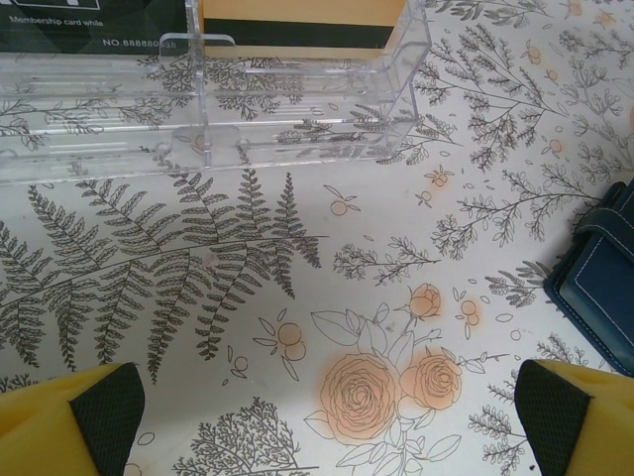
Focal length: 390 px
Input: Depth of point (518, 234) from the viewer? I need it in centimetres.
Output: Around 22.5 cm.
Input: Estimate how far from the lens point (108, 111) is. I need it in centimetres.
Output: Approximately 17.5 cm.
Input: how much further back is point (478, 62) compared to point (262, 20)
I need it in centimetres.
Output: The gap is 8.9 cm.
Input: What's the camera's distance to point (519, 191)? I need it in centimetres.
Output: Somewhere near 23.3 cm.
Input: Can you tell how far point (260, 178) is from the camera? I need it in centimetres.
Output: It's about 18.8 cm away.
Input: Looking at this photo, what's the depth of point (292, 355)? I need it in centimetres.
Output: Maybe 17.4 cm.
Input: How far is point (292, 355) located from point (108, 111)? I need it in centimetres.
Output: 13.9 cm or so.
